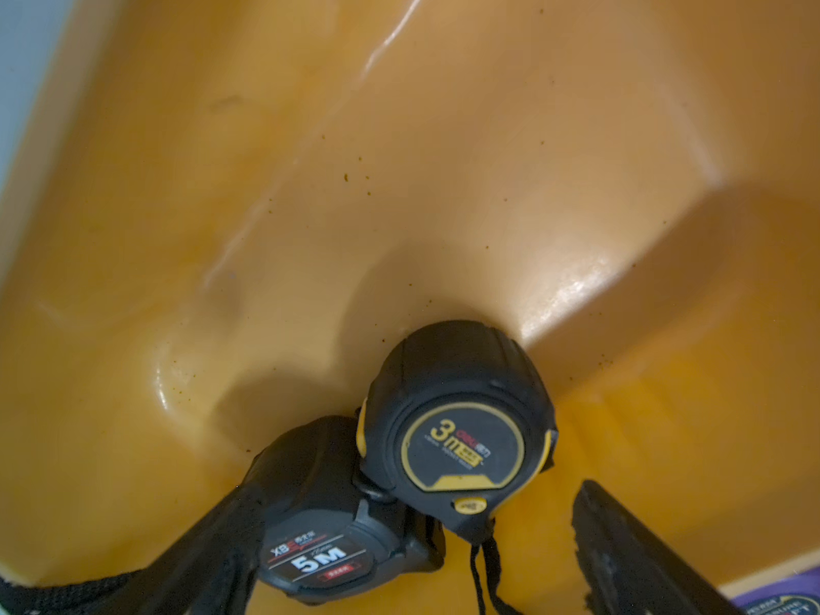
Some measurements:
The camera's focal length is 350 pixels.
Does the ray from the fingers go within 2cm of the black strap at (491, 552)?
no
Measured only along the gripper's pointing direction, how far away from the fingertips is the black strap at (491, 552)?
1.1cm or so.
